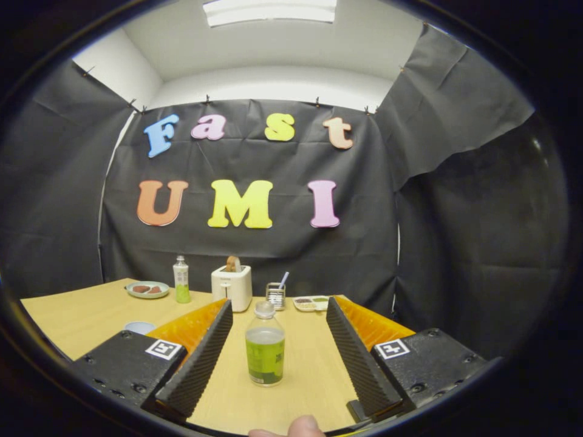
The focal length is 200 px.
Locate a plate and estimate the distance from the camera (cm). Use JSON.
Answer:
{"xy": [147, 289], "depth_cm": 61.4}

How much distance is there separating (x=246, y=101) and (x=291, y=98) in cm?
31.8

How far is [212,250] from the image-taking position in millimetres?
885

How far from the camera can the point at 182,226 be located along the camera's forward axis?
2.912 ft

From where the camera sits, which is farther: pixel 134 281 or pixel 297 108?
pixel 297 108

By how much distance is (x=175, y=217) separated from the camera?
89.1 centimetres

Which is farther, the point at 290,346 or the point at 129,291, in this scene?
the point at 129,291

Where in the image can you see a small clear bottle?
(265, 346)

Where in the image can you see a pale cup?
(139, 327)

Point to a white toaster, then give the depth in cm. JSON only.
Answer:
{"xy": [232, 286], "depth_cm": 63.1}

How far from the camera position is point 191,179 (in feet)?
3.099

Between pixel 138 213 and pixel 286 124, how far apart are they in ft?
3.514

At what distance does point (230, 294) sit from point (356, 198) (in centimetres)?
81.4

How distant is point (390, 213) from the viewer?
3.146 feet

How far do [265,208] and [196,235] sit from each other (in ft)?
1.248

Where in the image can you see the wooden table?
(88, 316)

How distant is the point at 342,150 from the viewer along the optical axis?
107.2 centimetres

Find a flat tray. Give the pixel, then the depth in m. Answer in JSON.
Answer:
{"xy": [312, 302], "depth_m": 0.700}

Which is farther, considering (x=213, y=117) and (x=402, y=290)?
(x=213, y=117)

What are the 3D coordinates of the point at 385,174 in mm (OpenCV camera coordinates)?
(542, -289, 1001)

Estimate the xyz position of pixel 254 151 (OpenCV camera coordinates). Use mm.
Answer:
(-205, -432, 1022)

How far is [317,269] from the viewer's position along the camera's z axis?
3.042 ft

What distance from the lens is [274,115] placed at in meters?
1.092
